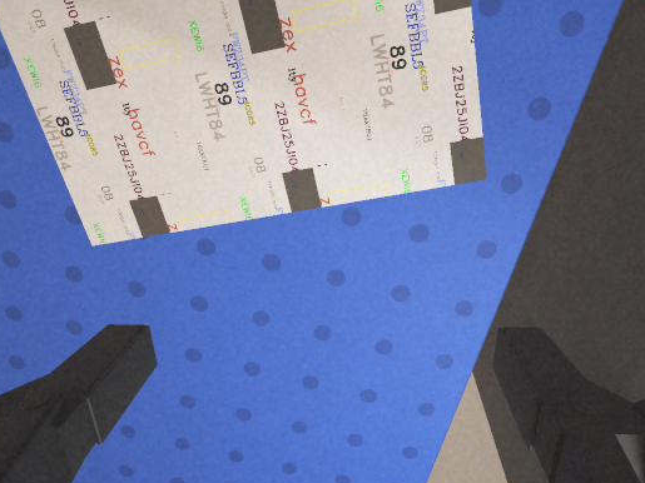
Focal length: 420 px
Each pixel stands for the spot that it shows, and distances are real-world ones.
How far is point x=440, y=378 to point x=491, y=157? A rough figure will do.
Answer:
0.18 metres
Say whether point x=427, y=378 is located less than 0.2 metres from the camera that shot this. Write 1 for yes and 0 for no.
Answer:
0
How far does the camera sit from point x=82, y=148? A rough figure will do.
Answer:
0.31 metres
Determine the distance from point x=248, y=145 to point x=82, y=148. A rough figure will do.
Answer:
0.12 metres
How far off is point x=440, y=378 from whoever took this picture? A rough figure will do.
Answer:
0.34 metres
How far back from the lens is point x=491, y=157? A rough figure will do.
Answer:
0.27 metres
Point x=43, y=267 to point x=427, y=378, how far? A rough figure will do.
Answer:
0.32 metres
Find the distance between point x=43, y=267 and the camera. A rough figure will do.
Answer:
0.35 metres
